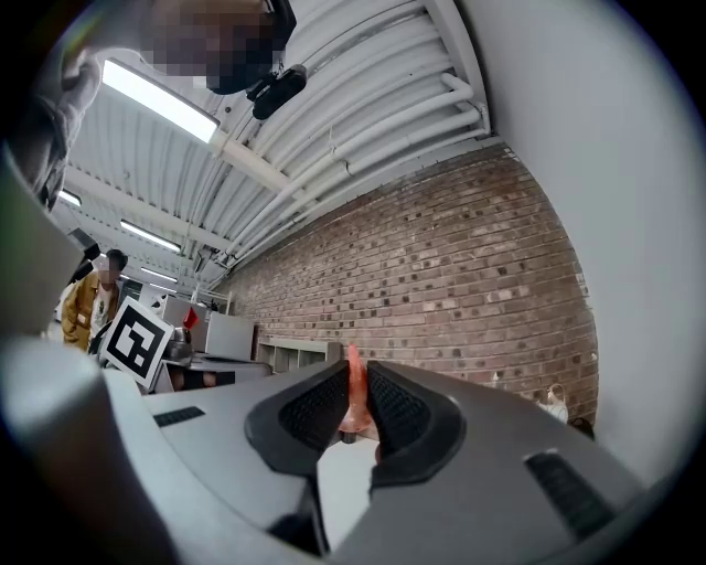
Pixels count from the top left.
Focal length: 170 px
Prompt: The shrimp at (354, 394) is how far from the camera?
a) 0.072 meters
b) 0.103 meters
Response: b

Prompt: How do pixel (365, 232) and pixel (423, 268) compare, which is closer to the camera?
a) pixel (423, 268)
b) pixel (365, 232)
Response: a

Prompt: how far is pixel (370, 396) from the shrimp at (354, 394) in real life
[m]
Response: 0.011 meters.

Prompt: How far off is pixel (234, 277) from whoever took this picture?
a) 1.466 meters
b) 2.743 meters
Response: b

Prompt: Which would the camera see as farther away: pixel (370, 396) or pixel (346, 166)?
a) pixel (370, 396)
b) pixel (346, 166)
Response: b

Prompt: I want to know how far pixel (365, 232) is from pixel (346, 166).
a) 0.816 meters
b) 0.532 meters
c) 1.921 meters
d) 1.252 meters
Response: b

